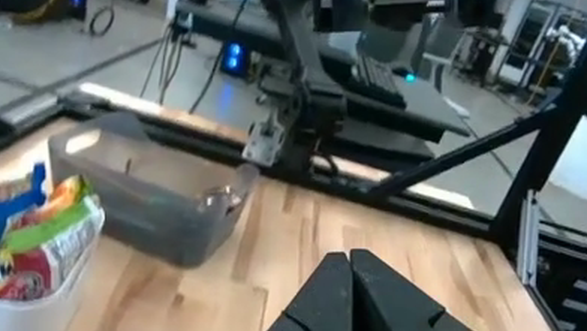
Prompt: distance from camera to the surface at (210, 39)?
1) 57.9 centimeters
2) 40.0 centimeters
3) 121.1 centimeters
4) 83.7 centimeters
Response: 3) 121.1 centimeters

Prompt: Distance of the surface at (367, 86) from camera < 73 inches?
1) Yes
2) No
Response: 1) Yes

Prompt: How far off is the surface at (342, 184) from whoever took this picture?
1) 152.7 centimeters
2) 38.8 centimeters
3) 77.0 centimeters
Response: 3) 77.0 centimeters

